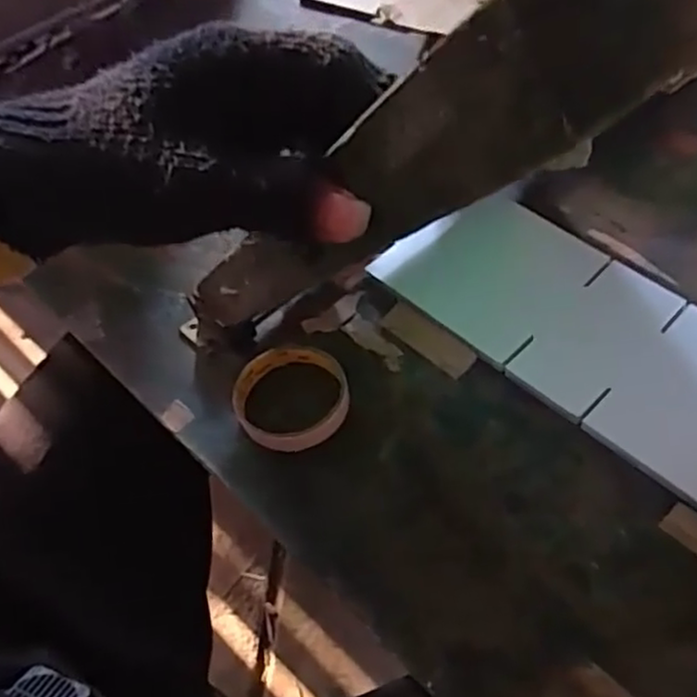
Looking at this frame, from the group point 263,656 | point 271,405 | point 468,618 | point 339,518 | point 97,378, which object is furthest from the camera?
point 263,656

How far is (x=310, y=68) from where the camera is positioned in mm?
274

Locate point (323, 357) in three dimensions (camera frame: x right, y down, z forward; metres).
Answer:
(-0.017, 0.009, 0.543)

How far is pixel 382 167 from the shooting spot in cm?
24.3

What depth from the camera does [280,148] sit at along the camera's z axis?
27.1cm

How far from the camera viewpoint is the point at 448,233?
1.982ft

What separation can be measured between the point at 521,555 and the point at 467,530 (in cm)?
3.9

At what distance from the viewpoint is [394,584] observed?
0.433m

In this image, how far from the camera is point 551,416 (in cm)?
49.1

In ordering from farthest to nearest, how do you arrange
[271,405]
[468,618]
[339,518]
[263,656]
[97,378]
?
[263,656]
[97,378]
[271,405]
[339,518]
[468,618]

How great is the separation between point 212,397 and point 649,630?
1.147 ft

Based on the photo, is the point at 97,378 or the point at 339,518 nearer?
the point at 339,518

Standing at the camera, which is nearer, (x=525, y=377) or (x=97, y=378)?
(x=525, y=377)

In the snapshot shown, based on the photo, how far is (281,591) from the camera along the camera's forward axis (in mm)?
978

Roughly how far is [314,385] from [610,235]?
0.290m

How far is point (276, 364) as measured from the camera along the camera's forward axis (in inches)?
21.45

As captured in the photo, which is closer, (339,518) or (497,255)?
(339,518)

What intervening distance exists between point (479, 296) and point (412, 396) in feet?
0.346

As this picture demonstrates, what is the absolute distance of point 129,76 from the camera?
0.280m

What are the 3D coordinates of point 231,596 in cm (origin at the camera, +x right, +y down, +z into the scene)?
(-16.3, 35.1, 97.1)

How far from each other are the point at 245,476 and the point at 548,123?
1.254 feet

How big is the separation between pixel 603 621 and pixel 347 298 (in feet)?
1.047

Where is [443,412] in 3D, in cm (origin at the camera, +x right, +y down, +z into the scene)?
(7.1, 4.8, 50.7)
